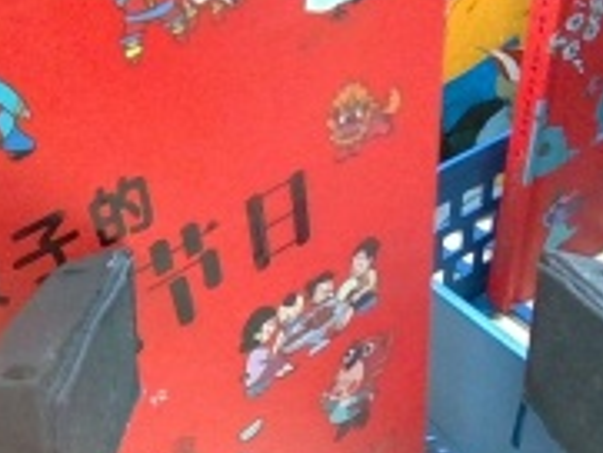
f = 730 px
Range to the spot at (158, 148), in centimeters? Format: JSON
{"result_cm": 11.3}

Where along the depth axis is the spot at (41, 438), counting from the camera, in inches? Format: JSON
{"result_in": 2.5}

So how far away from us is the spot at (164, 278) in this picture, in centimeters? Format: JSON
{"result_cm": 12.4}

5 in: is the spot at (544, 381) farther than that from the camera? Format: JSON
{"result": false}

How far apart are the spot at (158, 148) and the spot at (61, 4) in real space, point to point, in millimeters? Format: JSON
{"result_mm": 27}

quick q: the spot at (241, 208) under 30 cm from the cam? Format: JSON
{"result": true}

